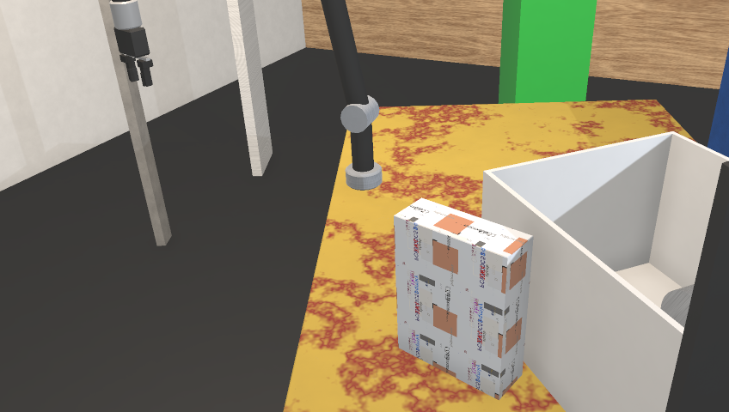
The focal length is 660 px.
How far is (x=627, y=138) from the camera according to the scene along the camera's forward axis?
1457 mm

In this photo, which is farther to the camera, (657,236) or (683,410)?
(657,236)

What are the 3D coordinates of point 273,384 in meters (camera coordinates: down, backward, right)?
(0.515, -1.909, -0.262)

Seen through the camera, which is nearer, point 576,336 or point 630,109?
point 576,336

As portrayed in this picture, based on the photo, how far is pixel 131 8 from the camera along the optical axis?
134.2 cm

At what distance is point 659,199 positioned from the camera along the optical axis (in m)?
0.977

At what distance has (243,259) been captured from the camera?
98.48 inches

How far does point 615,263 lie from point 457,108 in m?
0.762

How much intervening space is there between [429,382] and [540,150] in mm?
747

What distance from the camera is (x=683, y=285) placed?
38.16 inches

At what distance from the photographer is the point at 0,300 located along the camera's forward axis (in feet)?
7.701

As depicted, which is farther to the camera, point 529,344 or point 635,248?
point 635,248

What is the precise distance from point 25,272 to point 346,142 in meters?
1.633

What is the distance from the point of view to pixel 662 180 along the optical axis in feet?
3.154

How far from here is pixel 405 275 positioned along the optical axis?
32.36 inches

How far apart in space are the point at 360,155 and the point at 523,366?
57.0 cm

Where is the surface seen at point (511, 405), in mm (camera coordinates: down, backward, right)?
(239, -791, 175)
